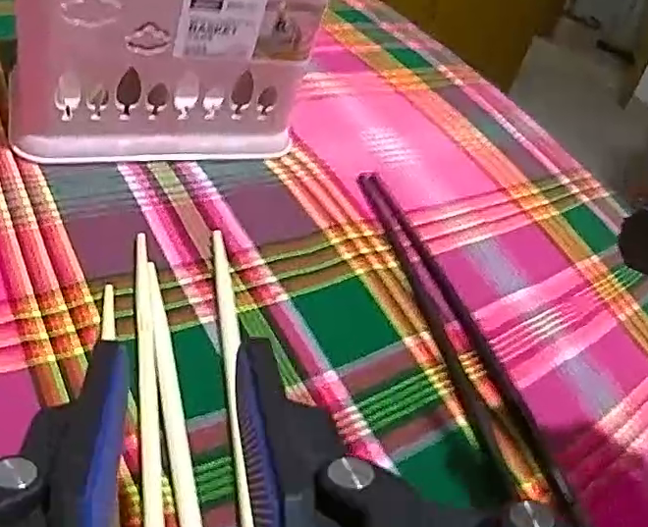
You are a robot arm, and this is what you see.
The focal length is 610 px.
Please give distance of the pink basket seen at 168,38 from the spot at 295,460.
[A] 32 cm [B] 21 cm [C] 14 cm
[B] 21 cm

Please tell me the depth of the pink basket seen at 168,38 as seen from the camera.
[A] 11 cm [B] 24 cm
[B] 24 cm

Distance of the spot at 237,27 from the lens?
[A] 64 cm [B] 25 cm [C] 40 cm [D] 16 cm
[B] 25 cm

